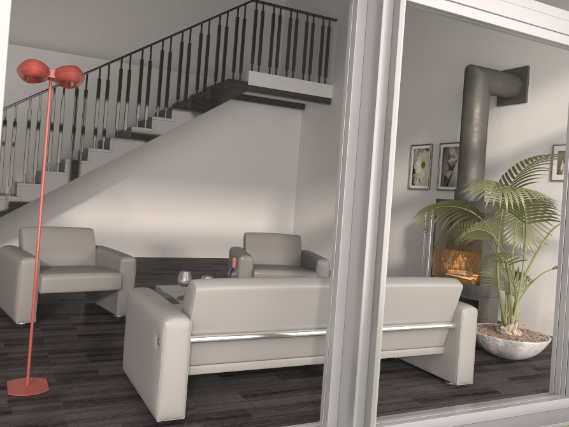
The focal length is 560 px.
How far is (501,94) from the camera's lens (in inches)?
229

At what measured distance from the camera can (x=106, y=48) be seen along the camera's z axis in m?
9.44

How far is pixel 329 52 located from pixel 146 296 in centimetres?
707

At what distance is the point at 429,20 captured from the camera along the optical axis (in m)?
7.16

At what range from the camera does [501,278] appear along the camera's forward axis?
4593 mm

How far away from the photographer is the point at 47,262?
5019 mm

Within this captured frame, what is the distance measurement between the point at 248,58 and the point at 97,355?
7850 mm

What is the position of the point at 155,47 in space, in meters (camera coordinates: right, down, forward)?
(-2.27, -2.92, 9.82)

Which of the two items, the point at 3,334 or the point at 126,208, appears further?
the point at 126,208

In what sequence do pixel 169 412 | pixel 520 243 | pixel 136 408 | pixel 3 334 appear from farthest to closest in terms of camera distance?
pixel 520 243
pixel 3 334
pixel 136 408
pixel 169 412

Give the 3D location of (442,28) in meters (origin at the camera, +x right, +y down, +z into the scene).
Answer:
(1.97, -2.30, 6.95)

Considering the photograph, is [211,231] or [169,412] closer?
[169,412]

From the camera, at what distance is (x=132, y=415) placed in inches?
115

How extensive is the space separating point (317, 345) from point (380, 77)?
5.19 feet

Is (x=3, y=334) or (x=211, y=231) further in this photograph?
(x=211, y=231)

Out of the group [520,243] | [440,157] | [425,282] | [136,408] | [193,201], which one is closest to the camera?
[136,408]

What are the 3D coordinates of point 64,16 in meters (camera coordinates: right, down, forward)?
(-3.61, -3.22, 9.11)

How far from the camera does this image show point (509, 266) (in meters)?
4.46

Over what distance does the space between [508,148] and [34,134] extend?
252 inches

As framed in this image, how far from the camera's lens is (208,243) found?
9.46 meters

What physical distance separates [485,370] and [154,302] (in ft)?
8.25

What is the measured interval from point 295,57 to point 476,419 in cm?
685

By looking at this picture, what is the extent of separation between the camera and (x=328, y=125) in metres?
9.26
